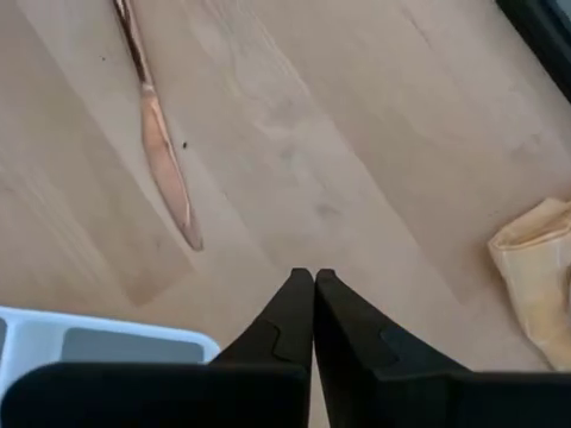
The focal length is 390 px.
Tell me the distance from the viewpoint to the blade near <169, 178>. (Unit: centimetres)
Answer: Around 27.1 cm.
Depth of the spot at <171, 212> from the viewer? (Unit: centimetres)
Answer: 26.9 cm from the camera.
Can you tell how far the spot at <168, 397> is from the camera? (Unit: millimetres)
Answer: I'd estimate 34 mm.
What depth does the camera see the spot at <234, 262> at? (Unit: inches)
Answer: 10.6 in or so.
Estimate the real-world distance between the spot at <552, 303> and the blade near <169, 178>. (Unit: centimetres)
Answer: approx 27.3 cm
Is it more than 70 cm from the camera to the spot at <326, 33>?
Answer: no
